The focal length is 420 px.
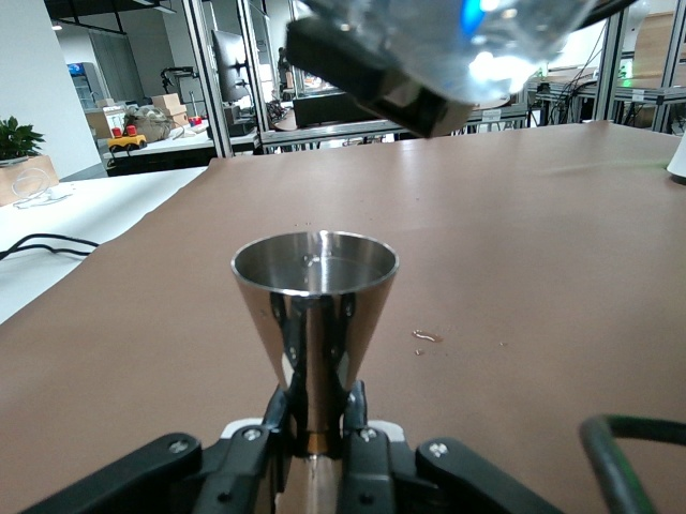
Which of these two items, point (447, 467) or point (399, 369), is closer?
point (447, 467)

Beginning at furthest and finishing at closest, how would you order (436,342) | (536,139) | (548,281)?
1. (536,139)
2. (548,281)
3. (436,342)

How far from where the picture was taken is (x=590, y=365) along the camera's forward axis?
1.027ft

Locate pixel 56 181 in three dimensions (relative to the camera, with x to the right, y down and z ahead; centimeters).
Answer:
(-88.9, -24.6, 126.2)

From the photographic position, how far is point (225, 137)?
4.171ft

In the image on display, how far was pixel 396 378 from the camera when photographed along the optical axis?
1.063 ft

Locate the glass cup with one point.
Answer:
(450, 38)

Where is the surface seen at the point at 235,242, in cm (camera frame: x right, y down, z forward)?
(-16.9, -2.9, 63.4)

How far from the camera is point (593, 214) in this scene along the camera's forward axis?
589mm

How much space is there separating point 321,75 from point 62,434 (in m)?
0.315

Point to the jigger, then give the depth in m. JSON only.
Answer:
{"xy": [315, 311], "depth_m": 0.096}

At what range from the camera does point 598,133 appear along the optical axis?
109.9 centimetres

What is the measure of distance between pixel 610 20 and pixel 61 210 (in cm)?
153.5

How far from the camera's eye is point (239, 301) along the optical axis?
46.4 cm

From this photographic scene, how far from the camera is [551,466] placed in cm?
24.2

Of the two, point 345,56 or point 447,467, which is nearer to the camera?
point 447,467

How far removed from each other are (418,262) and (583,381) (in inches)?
9.42

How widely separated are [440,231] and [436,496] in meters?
0.503

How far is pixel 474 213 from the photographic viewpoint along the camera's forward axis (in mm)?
640
